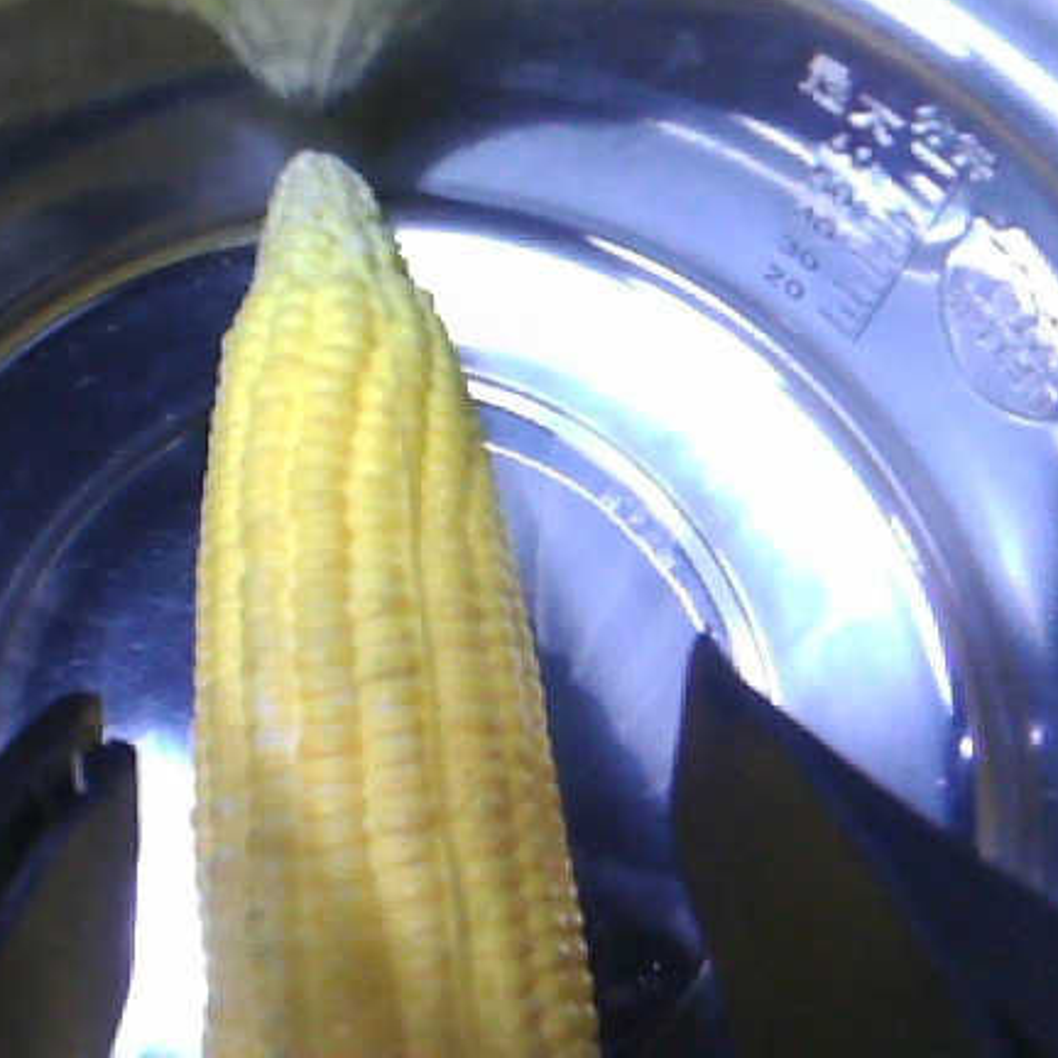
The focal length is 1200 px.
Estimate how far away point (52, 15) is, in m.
0.163
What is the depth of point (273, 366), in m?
0.135
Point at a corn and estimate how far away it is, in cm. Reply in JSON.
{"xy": [385, 868], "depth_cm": 10.8}
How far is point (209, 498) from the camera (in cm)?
13.7
